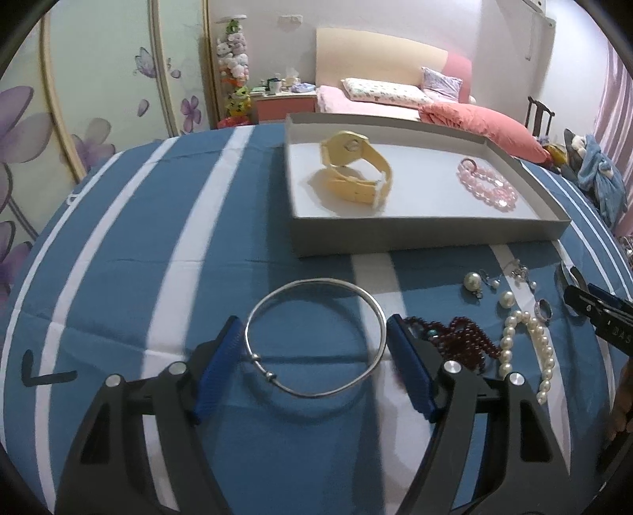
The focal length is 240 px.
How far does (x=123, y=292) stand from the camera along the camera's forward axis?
140 millimetres

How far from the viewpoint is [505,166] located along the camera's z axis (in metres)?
0.271

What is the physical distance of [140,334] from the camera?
4.77 inches

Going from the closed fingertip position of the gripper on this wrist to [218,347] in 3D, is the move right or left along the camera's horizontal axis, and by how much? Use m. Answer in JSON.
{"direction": "left", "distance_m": 0.038}

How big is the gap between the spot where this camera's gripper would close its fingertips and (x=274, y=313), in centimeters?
2.5

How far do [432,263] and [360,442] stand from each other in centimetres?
13.0

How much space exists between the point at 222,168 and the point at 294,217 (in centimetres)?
16.1

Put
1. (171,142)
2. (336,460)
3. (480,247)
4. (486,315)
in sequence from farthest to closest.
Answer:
1. (171,142)
2. (480,247)
3. (486,315)
4. (336,460)

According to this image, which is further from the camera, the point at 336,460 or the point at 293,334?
the point at 293,334

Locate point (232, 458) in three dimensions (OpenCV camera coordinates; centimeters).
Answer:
(-4.1, 9.8, 8.4)

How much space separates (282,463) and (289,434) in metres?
0.017

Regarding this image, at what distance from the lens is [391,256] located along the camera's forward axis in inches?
6.60

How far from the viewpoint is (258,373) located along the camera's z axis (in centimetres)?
11.5

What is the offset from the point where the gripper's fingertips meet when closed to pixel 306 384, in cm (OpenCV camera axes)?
(-0.5, 2.9, -1.8)

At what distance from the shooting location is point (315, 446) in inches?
3.59

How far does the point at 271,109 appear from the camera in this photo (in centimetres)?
159.1

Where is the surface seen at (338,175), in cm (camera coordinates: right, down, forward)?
(1.9, -6.8, 19.1)

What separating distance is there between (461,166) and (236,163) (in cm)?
27.2

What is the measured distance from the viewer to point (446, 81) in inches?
58.67

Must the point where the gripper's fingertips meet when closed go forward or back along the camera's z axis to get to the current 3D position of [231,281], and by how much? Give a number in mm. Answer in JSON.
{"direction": "forward", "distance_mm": 21}

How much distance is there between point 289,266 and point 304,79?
2.168 m

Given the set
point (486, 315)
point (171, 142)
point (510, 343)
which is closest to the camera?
point (510, 343)

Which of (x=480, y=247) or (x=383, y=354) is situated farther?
(x=480, y=247)

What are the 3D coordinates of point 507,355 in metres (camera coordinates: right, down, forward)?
(0.122, 0.062, 0.110)

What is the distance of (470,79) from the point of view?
149.0 cm

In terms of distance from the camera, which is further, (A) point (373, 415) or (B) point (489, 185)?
(B) point (489, 185)

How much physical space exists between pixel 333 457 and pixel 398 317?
0.077m
